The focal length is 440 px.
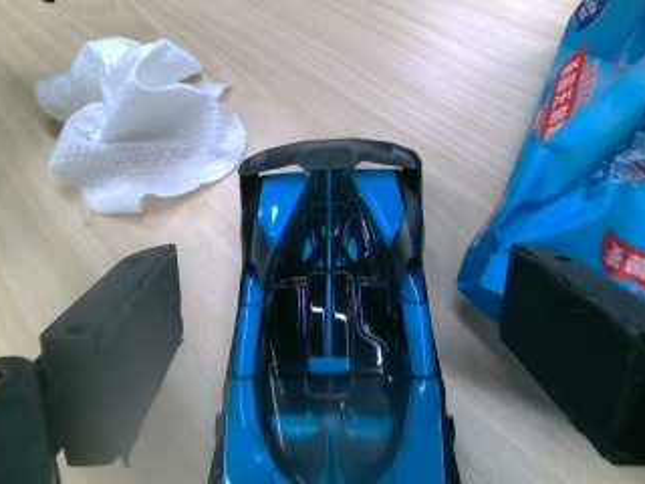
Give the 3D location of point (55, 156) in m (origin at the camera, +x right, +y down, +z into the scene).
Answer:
(-0.123, -0.040, 0.195)

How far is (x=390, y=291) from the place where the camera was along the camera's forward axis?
13.9 centimetres

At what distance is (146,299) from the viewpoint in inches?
3.04

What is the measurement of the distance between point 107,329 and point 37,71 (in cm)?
27.8

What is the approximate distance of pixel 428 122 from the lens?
220 millimetres

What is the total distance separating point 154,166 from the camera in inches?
8.30

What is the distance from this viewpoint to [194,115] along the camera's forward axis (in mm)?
207

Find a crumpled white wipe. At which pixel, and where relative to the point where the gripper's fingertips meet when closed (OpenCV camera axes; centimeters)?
[142, 124], offset (-8.8, -6.4, 8.7)

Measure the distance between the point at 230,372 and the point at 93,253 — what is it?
9.9 cm

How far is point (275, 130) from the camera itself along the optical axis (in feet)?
0.73

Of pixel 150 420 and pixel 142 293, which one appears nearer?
pixel 142 293

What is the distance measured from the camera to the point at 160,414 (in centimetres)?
15.0

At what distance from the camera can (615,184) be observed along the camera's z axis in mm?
131

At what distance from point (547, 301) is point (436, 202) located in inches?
4.46

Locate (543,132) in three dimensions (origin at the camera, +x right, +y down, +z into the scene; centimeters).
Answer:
(8.8, -4.4, 17.9)

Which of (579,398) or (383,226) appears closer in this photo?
(579,398)

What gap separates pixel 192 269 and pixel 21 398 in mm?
128

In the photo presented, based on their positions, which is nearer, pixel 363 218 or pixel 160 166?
pixel 363 218
